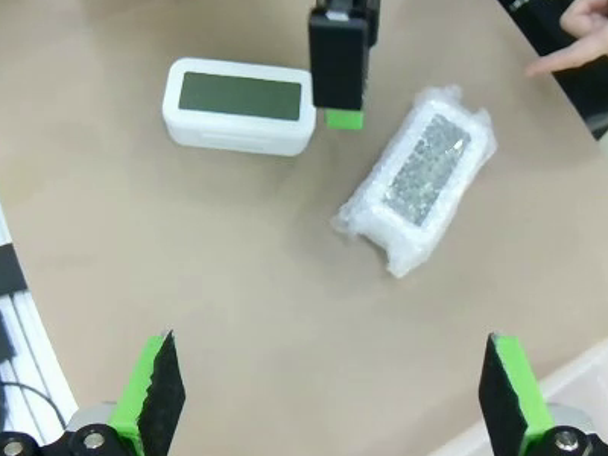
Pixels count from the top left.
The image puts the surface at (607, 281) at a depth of 520 millimeters.
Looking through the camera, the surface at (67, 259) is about 464 millimeters away.
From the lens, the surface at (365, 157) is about 526 millimeters away.
